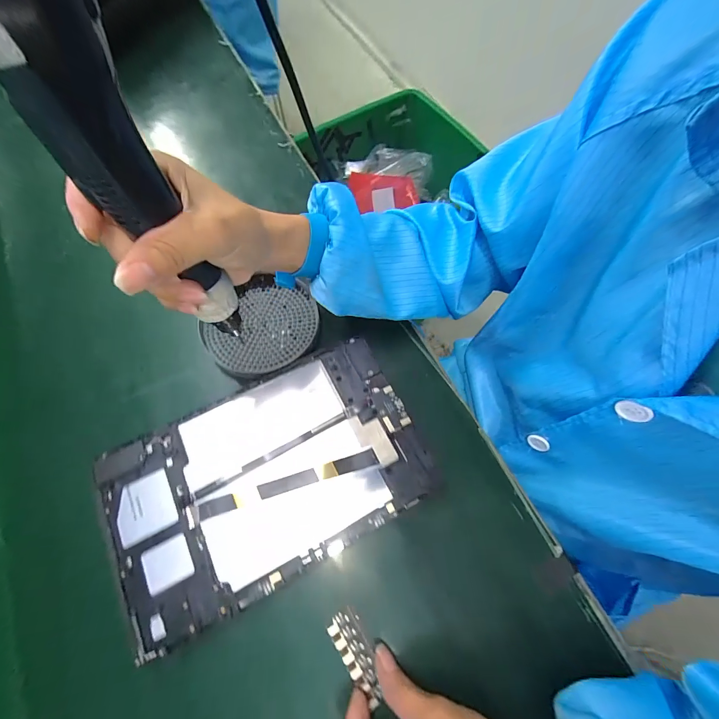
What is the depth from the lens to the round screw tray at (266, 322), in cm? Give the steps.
Edges: (215, 361), (310, 294)
Actual span across the line of sight ≈ 11.6 cm
Apparent span = √((310 − 215)² + (361 − 294)²) = 116 px
Focal length ≈ 340 px
Depth = focal length × actual span / apparent span = 340 × 11.6 / 116 = 34.0 cm
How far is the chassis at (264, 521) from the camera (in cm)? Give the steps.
Edges: (113, 561), (411, 418)
Actual span across the line of sight ≈ 26.5 cm
Apparent span = √((411 − 113)² + (561 − 418)²) = 331 px
Depth = focal length × actual span / apparent span = 340 × 26.5 / 331 = 27.2 cm
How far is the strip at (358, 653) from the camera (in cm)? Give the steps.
Edges: (336, 613), (381, 701)
Actual span across the line of sight ≈ 7.2 cm
Apparent span = √((381 − 336)² + (701 − 613)²) = 99 px
Depth = focal length × actual span / apparent span = 340 × 7.2 / 99 = 24.7 cm
